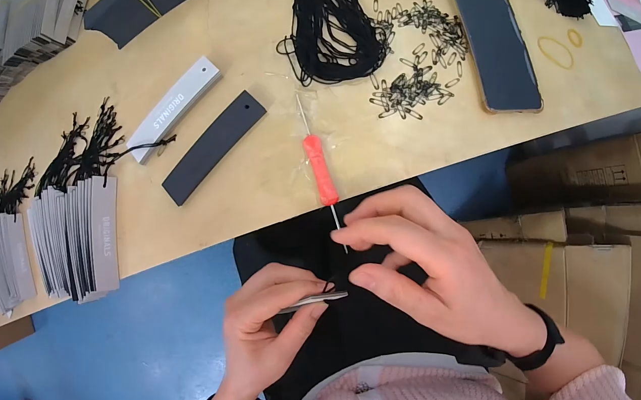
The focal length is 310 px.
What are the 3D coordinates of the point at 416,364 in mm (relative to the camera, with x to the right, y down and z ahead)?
(109, 192, 313)

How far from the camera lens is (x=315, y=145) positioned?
0.918ft

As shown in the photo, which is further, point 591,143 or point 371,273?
point 591,143

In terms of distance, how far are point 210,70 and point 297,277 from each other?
220 mm

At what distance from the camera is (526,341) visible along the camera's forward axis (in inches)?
7.20

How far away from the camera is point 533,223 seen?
0.666m

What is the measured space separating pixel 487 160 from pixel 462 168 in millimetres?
105

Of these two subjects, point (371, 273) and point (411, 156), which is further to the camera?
point (411, 156)

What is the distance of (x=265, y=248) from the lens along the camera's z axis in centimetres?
45.6

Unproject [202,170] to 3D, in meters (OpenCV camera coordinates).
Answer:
(-0.115, -0.029, 0.286)

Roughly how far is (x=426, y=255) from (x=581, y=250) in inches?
25.43

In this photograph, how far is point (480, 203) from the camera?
1.020m

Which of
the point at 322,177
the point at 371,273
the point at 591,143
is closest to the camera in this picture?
the point at 371,273

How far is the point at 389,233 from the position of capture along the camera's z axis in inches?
7.49

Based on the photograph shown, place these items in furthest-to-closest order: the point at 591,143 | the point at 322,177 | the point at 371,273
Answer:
1. the point at 591,143
2. the point at 322,177
3. the point at 371,273

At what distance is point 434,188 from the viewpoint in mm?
1036

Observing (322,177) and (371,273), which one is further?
(322,177)

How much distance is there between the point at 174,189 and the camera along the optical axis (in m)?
0.288

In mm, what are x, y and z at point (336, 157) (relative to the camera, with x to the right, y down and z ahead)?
(14, -39, 281)

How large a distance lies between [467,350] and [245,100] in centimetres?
31.9

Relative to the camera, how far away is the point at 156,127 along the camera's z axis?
285mm

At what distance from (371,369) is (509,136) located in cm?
30.0

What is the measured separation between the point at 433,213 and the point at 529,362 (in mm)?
181
